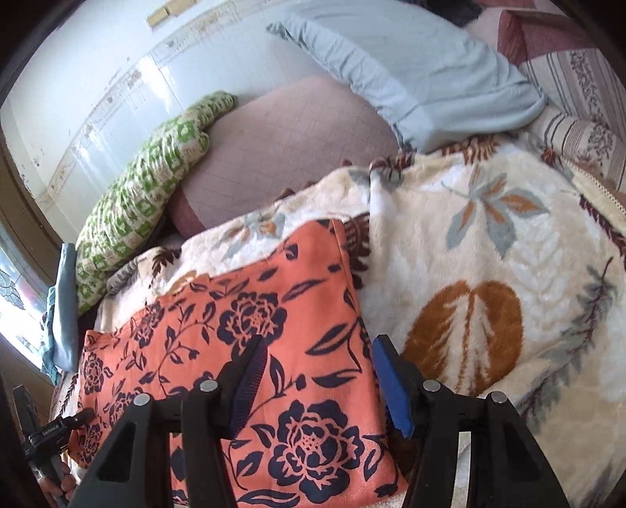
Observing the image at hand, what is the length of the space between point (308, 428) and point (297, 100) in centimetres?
52.0

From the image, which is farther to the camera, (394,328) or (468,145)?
(468,145)

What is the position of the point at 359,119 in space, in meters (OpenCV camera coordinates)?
(0.080, -0.295, 0.382)

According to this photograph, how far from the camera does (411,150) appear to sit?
0.34m

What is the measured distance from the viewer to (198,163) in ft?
1.39

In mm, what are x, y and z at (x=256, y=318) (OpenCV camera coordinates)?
(-56, 40, 213)

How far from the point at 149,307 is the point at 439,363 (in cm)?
36.4

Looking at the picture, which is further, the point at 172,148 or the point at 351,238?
the point at 172,148

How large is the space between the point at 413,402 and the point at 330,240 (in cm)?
17.9

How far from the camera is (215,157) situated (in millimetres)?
421

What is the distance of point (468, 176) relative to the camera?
26.6cm

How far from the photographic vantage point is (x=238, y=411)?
0.07 meters

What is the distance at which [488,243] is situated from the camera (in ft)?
0.65

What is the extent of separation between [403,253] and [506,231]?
0.12 metres

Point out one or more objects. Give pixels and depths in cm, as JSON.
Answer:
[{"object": "grey-blue pillow", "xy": [411, 78], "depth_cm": 24.4}, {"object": "garment", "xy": [242, 313], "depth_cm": 22.1}, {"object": "mauve cushion", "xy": [281, 129], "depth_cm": 40.2}]

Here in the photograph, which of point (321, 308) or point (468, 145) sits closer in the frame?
point (321, 308)

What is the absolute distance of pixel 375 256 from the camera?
0.787 feet

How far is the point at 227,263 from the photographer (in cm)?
34.6
